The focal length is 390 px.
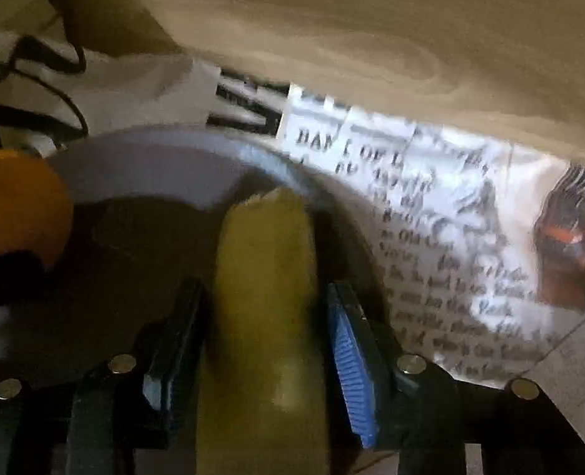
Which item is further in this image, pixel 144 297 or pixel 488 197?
pixel 488 197

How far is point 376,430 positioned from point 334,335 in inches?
1.64

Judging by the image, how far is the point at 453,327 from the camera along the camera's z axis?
16.0 cm

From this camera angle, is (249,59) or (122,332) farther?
(249,59)

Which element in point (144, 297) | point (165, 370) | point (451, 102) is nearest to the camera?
point (165, 370)

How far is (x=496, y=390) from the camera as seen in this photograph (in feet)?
0.249

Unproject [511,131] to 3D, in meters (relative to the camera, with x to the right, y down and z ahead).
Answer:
(0.120, -0.054, 0.180)

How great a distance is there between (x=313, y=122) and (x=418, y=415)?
175mm

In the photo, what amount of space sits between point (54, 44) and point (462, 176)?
0.229 m

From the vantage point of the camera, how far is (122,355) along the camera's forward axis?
0.258 ft

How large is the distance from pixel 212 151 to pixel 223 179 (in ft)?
0.051

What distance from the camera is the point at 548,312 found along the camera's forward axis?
0.161 m

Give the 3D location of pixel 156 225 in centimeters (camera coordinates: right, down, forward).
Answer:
(-6.0, -0.4, 16.3)

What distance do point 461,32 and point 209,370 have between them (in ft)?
0.569

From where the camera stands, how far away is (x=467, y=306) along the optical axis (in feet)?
0.546

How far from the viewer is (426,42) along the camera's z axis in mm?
162

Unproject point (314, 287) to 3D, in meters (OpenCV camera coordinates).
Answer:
(0.007, 0.016, 0.126)

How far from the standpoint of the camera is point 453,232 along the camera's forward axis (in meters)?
0.188

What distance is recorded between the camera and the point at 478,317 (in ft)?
0.533

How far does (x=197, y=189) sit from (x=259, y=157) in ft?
0.103

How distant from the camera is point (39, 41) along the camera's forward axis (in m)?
0.145

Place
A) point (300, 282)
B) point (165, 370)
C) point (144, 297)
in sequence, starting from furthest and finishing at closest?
point (144, 297) → point (300, 282) → point (165, 370)

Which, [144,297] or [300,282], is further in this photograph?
[144,297]
